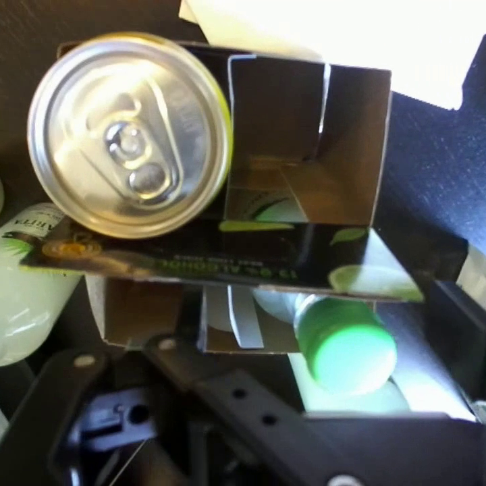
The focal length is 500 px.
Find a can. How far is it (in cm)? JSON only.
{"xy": [131, 136], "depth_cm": 13.9}
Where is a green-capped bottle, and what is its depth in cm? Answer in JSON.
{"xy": [346, 347], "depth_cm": 13.9}
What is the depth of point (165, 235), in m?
0.161
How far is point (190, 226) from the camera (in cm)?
16.9
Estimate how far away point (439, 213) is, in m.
0.307
